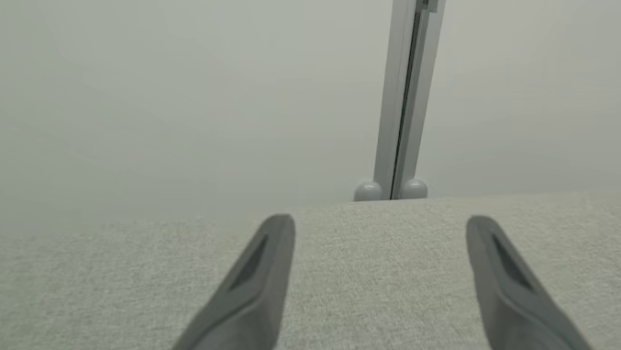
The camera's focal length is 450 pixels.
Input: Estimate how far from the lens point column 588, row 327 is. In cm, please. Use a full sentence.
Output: From the lens, point column 588, row 327 is about 18 centimeters away.
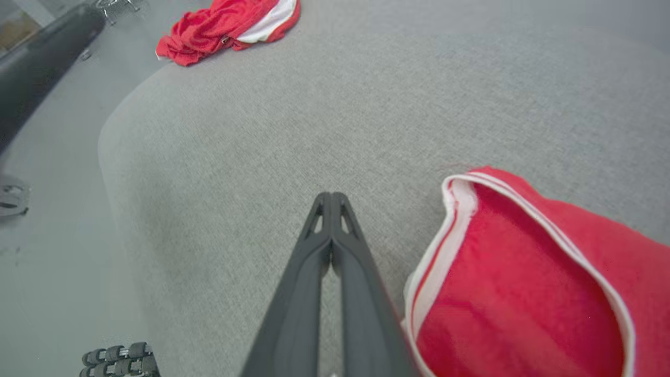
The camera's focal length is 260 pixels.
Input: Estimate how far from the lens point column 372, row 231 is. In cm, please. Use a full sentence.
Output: From the lens, point column 372, row 231 is about 17 centimeters away.
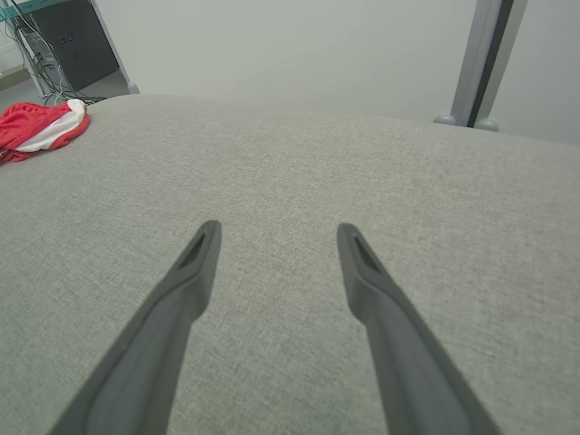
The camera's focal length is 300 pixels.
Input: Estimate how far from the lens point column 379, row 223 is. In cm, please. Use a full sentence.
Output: From the lens, point column 379, row 223 is about 20 centimeters away.
